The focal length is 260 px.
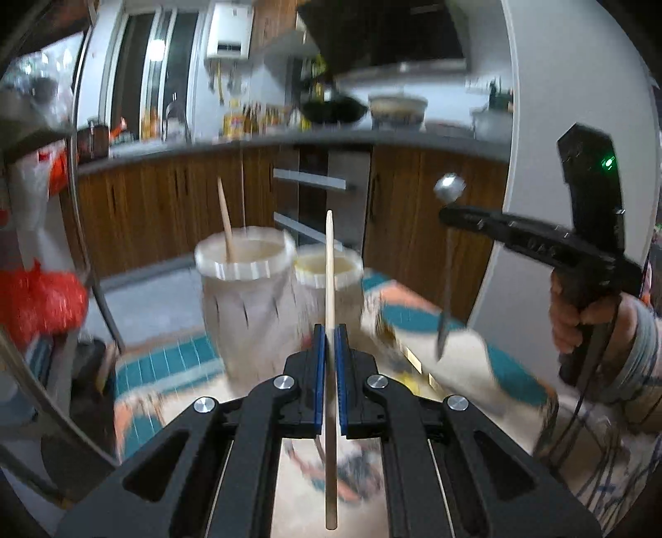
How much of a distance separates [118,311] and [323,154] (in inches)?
51.41

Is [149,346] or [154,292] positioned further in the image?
[154,292]

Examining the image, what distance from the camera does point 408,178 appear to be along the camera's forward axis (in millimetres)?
619

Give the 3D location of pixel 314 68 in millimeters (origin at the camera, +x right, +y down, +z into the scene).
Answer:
(-84, -1353, 1300)

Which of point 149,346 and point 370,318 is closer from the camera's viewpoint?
point 149,346

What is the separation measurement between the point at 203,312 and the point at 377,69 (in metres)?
1.47

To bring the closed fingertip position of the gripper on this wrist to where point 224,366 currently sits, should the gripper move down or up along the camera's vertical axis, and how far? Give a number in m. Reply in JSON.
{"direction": "down", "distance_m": 0.068}

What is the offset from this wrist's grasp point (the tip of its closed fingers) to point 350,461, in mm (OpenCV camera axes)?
(19, 118, 32)

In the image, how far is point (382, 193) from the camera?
705mm

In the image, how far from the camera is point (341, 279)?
23.7 centimetres

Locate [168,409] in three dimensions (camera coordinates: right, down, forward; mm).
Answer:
(-151, 132, 181)

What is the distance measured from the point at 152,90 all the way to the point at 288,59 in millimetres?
1129

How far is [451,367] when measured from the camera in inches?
10.11

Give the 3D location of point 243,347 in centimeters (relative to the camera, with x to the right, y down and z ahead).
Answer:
(-6.7, 6.0, 18.9)

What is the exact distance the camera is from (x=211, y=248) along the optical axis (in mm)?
210

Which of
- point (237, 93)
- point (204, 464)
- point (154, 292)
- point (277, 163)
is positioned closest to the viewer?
point (204, 464)

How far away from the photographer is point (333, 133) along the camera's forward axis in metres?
0.75

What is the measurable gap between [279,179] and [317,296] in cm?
103.8

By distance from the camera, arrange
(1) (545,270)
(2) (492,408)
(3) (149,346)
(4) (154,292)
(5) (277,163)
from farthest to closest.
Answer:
(4) (154,292) → (5) (277,163) → (1) (545,270) → (3) (149,346) → (2) (492,408)

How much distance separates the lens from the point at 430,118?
3.300 ft

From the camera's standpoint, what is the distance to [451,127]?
587 mm

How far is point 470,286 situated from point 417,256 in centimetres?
17.1

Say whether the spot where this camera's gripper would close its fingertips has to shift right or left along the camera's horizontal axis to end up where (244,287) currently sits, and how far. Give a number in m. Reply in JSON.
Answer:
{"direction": "left", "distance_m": 0.059}

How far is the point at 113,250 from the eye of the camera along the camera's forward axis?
3.628 feet

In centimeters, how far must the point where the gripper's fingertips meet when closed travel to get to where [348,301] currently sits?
12.0

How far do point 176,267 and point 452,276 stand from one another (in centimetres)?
152.5
